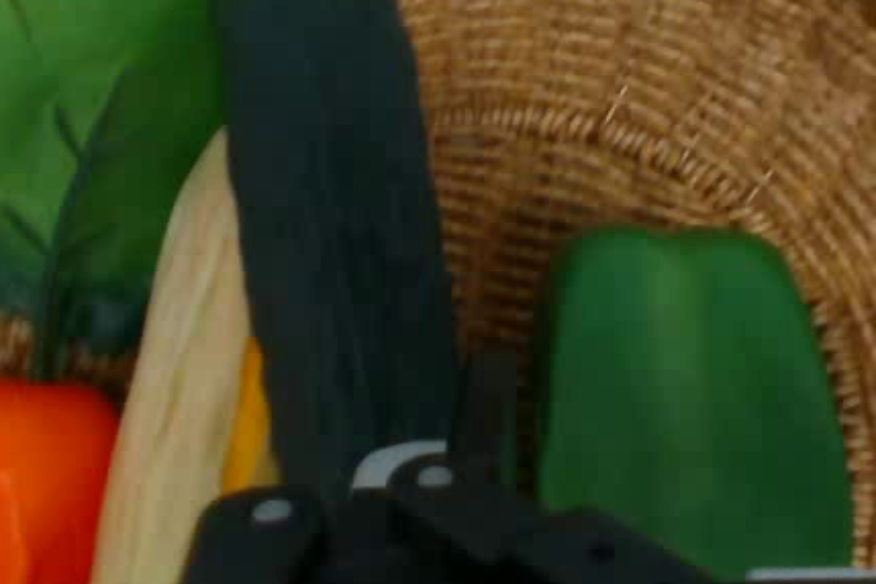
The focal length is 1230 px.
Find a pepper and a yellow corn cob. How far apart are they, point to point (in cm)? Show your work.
Pepper: pixel (691, 399), depth ≈ 22.1 cm
Yellow corn cob: pixel (162, 442), depth ≈ 23.1 cm
Offset across the image ≈ 9.8 cm
Depth offset = 23.1 − 22.1 = 1.0 cm
Distance = √(offset across the image² + depth offset²) = √(9.8² + 1.0²) = 9.9 cm
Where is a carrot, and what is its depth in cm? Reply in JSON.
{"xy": [9, 548], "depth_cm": 23.3}
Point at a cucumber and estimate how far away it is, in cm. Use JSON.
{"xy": [315, 158], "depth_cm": 21.6}
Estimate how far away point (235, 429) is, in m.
0.23
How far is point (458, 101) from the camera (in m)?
0.29
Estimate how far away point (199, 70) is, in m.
0.24
